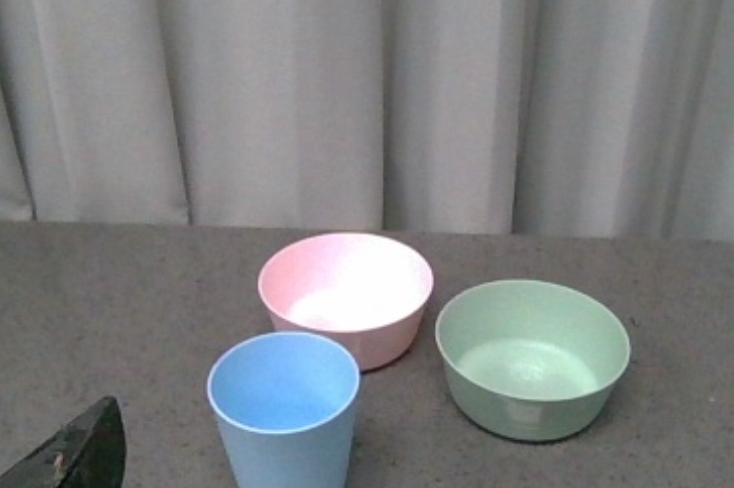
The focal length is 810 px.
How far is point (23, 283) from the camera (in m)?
0.634
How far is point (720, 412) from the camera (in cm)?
50.5
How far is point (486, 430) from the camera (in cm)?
49.1
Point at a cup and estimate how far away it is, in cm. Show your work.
Location: (283, 390)
Opposite edges: (217, 419), (352, 438)
Size in pixels = sqrt((352 - 217)^2 + (438 - 419)^2) = 136 px
Physical size ≈ 6.9 cm
Distance = focal length * physical size / size in pixels = 810 * 6.9 / 136 = 41.1 cm
